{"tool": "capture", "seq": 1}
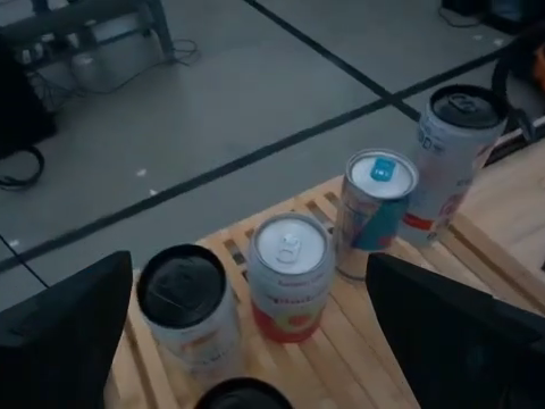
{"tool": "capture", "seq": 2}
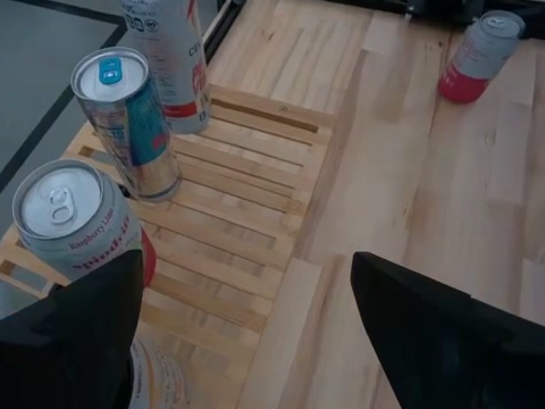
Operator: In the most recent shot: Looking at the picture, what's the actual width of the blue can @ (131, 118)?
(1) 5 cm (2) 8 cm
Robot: 1
